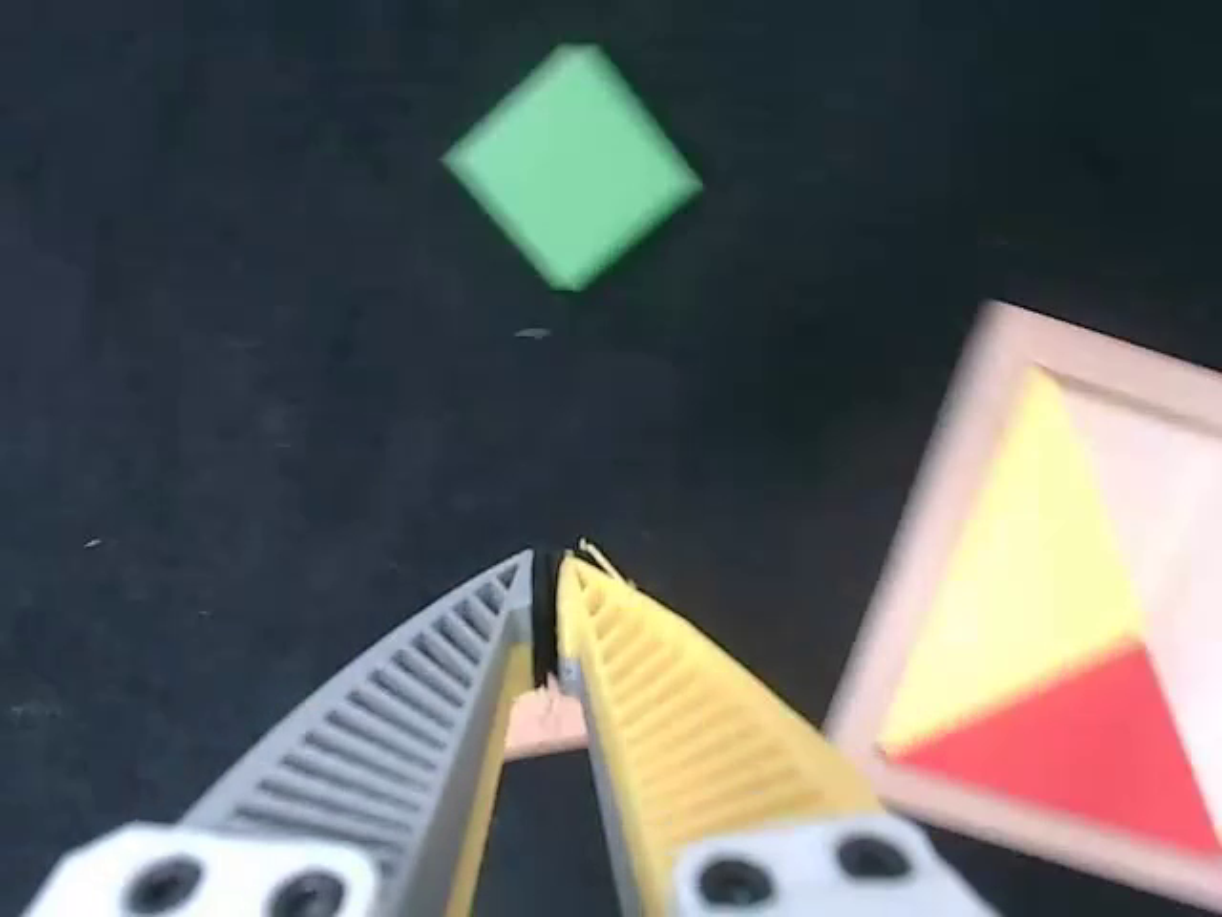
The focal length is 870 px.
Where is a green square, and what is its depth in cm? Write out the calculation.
Pixel: (571, 169)
Opposite edges: (510, 93), (639, 241)
Apparent span = sqrt((639 - 510)**2 + (241 - 93)**2) = 196 px
Physical span ~ 3.9 cm
Distance = focal length * physical span / apparent span = 870 * 3.9 / 196 = 17.3 cm
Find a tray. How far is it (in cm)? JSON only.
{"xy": [955, 497], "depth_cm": 19.5}
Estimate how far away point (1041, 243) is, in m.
0.18
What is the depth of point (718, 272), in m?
0.18
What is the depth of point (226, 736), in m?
0.21
